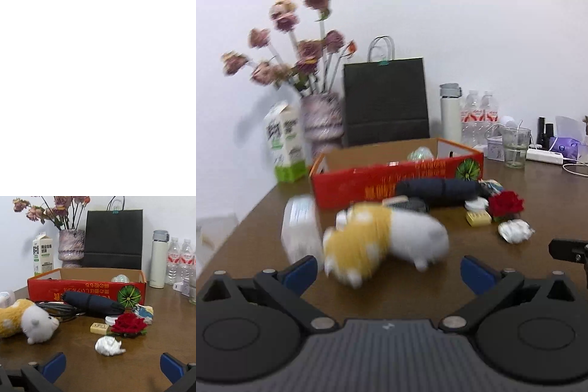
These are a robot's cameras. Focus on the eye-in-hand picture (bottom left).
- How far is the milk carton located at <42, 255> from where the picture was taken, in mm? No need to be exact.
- 636 mm
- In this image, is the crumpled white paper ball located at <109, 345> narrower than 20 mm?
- No
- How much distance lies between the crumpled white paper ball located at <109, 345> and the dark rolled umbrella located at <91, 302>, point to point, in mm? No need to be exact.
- 132 mm
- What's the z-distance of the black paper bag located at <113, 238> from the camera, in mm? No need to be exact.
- 641 mm
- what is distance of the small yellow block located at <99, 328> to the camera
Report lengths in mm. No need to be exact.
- 298 mm
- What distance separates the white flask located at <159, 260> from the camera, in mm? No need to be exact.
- 600 mm
